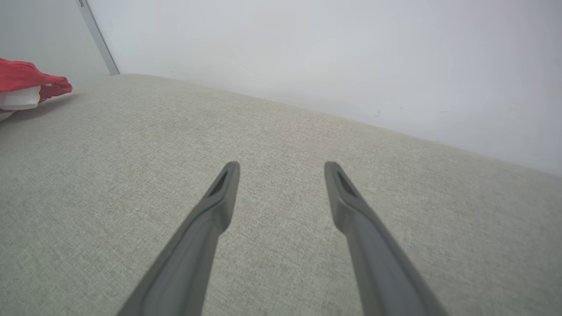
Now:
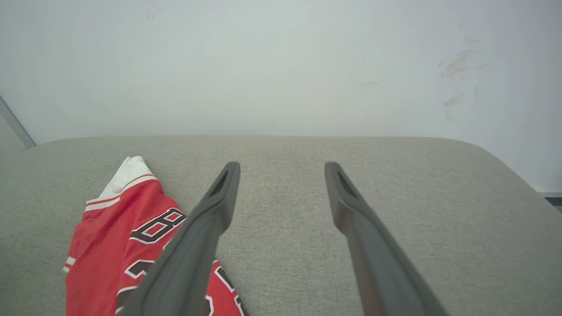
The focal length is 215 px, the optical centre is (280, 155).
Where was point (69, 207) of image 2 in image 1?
[113, 171]
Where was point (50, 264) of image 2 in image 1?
[62, 263]
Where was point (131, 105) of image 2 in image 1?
[214, 48]
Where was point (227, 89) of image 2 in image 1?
[337, 48]
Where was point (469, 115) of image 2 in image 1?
out of view
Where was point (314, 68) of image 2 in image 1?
[490, 40]
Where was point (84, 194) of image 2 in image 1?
[135, 155]
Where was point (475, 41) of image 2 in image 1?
out of view
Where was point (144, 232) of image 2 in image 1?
hidden
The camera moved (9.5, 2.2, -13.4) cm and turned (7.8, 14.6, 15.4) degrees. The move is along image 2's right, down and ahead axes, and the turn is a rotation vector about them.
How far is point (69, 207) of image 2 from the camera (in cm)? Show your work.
Match in image 1: (113, 171)
Lens distortion: too large to triangulate
Depth ≈ 30.4 cm
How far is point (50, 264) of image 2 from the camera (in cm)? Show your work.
Match in image 1: (62, 263)
Lens distortion: too large to triangulate
Depth ≈ 23.1 cm
